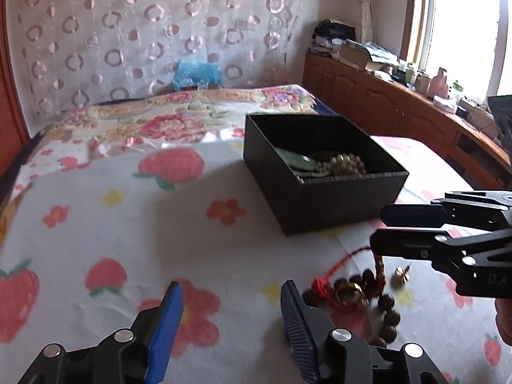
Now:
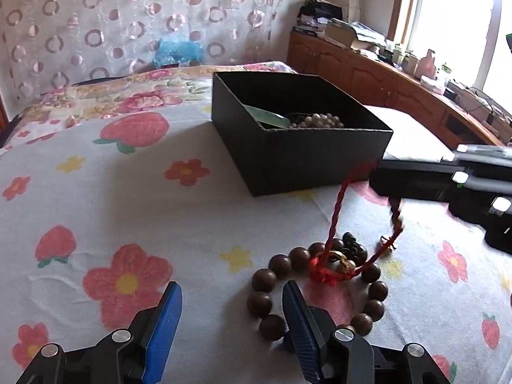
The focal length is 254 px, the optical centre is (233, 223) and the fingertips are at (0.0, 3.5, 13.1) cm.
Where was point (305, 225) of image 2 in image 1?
[332, 262]
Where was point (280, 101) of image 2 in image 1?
[306, 141]
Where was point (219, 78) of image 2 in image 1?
[251, 120]
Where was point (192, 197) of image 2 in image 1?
[233, 237]
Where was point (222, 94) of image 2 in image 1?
[255, 137]
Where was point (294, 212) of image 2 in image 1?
[322, 250]
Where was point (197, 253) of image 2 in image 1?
[239, 287]
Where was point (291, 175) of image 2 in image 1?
[319, 217]
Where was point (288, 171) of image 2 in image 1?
[317, 214]
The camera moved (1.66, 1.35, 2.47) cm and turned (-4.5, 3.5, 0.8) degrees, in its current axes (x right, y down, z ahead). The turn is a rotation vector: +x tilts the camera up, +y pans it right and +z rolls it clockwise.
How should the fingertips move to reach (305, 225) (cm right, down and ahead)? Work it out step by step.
Match in image 1: (332, 262)
Lens distortion: too large to triangulate
Estimated depth ≈ 17.3 cm
Right of the camera ≈ 5.1 cm
Down from the camera ≈ 0.1 cm
From the fingertips = (right, down, depth) - fingertips = (5.1, 0.1, 17.3) - (0.0, 3.5, 13.1) = (5.1, -3.4, 4.2) cm
Is that point where the fingertips would close? no
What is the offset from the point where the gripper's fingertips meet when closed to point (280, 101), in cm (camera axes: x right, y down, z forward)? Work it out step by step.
Match in image 1: (306, 141)
Lens distortion: too large to triangulate
Estimated depth ≈ 25.4 cm
Right of the camera ≈ 5.2 cm
Down from the camera ≈ -13.5 cm
From the fingertips = (right, down, depth) - fingertips = (5.2, -13.5, 25.4) - (0.0, 3.5, 13.1) = (5.2, -17.0, 12.3) cm
Is that point where the fingertips would close? no
